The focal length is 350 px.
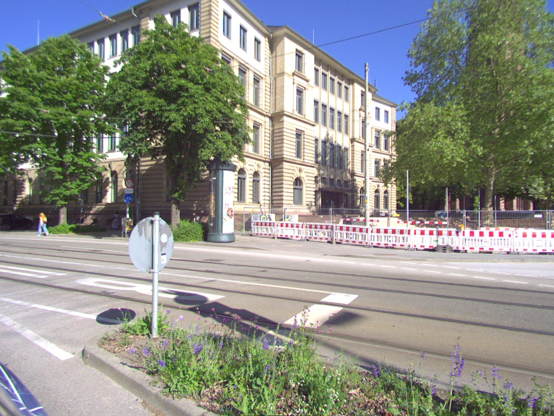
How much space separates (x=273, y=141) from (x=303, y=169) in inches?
168

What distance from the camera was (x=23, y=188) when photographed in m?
40.2

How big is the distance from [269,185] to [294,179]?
2709 millimetres

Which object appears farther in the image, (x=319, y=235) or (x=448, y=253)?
(x=319, y=235)

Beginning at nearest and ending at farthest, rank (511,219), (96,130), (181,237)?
(181,237) < (96,130) < (511,219)

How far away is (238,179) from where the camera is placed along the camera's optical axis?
31102 mm

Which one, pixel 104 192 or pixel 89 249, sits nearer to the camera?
pixel 89 249

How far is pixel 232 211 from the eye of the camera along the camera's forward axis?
781 inches

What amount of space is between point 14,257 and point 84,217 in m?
24.2

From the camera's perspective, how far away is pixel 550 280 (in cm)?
852

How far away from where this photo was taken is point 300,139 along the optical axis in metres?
36.8

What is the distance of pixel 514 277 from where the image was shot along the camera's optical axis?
8.93 m

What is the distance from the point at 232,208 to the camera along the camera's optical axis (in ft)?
65.1

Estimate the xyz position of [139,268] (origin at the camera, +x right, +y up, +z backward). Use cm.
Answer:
(-386, -166, -977)

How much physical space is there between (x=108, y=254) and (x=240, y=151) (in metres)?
10.6

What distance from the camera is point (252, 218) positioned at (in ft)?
91.5

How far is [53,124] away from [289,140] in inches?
782

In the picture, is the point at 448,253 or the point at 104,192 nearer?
the point at 448,253

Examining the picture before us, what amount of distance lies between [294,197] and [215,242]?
17.8 meters

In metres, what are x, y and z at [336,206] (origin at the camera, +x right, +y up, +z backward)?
(7.50, 0.23, -43.57)

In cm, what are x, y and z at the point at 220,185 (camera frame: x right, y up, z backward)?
(-318, 123, -1936)

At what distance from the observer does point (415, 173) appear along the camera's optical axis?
29.7 meters

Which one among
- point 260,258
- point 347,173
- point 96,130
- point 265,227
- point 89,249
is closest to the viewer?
point 260,258
